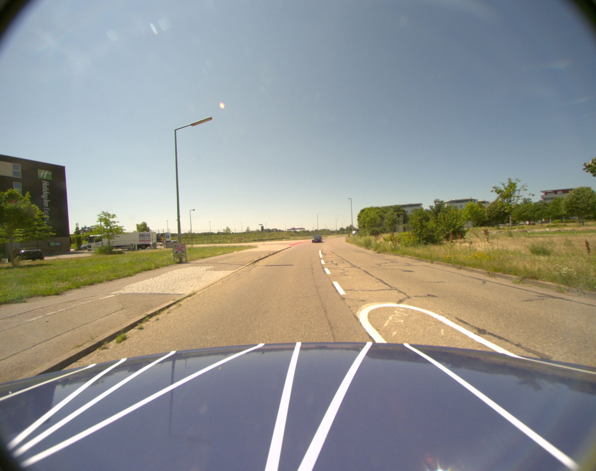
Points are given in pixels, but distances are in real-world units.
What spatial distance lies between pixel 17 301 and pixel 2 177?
49654 millimetres

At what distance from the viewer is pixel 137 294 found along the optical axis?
6.27 metres

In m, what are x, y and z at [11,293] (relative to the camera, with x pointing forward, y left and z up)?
(6.13, 8.43, -1.62)

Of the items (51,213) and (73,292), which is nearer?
(73,292)

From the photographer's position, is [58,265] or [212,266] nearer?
[212,266]

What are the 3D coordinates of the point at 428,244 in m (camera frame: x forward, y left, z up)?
(14.68, -9.11, -0.49)

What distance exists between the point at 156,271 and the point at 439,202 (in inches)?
2637

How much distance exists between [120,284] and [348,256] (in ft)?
42.4

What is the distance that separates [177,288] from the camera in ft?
23.2

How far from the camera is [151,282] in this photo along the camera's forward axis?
8.17 m

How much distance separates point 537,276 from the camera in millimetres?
6038

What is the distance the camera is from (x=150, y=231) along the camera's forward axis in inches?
1847

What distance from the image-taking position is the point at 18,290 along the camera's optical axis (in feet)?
22.1

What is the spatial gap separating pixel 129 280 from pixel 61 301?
2735mm

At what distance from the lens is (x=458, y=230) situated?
16.3 m

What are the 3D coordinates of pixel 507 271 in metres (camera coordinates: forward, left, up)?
(6.80, -6.77, -1.09)

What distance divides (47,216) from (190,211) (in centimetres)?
1944

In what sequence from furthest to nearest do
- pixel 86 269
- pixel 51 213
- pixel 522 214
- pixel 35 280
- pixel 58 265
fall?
1. pixel 522 214
2. pixel 51 213
3. pixel 58 265
4. pixel 86 269
5. pixel 35 280

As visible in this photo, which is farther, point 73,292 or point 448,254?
point 448,254

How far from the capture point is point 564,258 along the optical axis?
7.96 m

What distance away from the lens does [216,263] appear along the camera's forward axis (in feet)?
41.5

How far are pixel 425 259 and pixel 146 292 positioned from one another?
12193 mm

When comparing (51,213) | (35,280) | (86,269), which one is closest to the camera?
(35,280)
